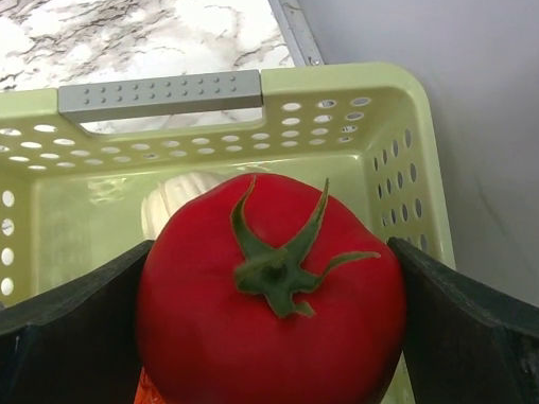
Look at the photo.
The red fake food seen at (272, 298) lies roughly 51 mm from the fingertips.
